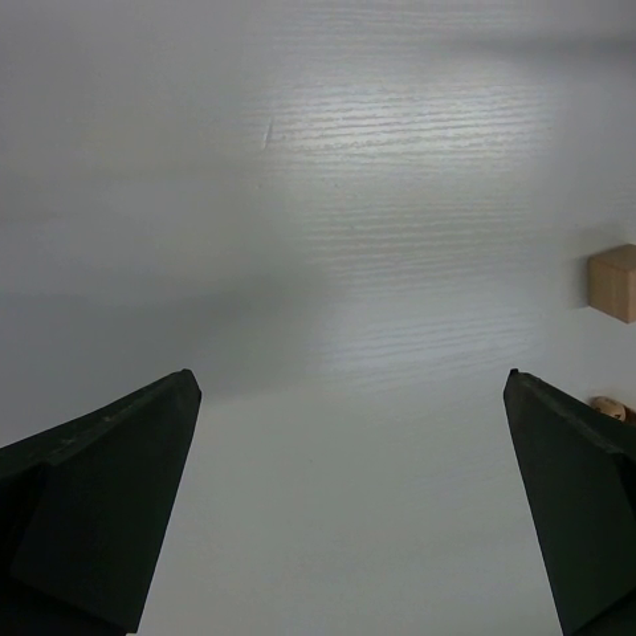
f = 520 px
**Question:** In the approach direction, what's the distance between the fingertips and the tiny cube at pixel (630, 277)? No need to be exact.
**Answer:** 98 mm

**Question:** lateral offset of the tiny cube at pixel (630, 277) from the gripper fingers? No need to be exact.
**Answer:** Right: 136 mm

